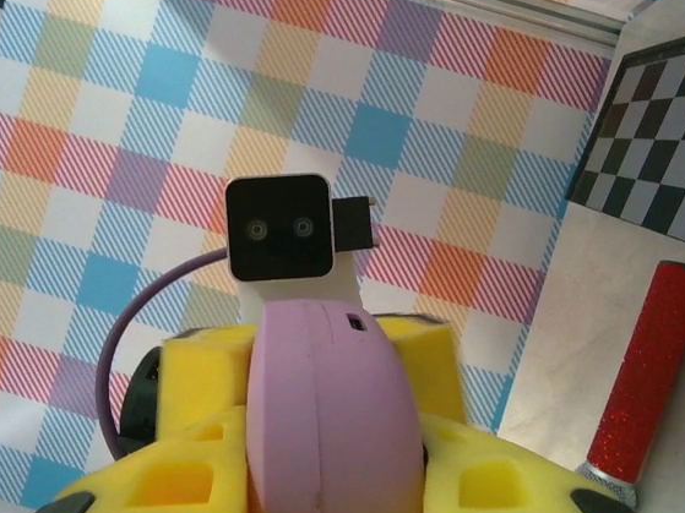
Which one's further back, the red glitter stick at [648, 378] or the point at [435, 132]?
(1) the point at [435, 132] (2) the red glitter stick at [648, 378]
Answer:
(1) the point at [435, 132]
Estimate the camera's range to the point at [330, 420].
(1) 8.2 inches (2) 13.8 inches (3) 2.8 inches (4) 4.8 inches
Answer:
(3) 2.8 inches
What is the distance between the camera and the point at [50, 26]?
(1) 19.9 inches (2) 29.5 inches
Answer:
(2) 29.5 inches
Which is closer to where the photo was taken from, the point at [331, 254] or the point at [537, 28]?
(1) the point at [537, 28] (2) the point at [331, 254]
Answer:
(2) the point at [331, 254]
Could you figure out which of the point at [177, 418] and the point at [60, 10] is farther away?
(1) the point at [177, 418] (2) the point at [60, 10]
Answer:
(2) the point at [60, 10]
The red glitter stick at [648, 378] is how far from the point at [435, 132]?
(1) 18.8 inches (2) 9.5 inches (3) 4.8 inches
Answer:
(1) 18.8 inches
distance the point at [50, 26] and the point at [177, 418]
(1) 34.4 inches (2) 16.7 inches
Answer:
(1) 34.4 inches
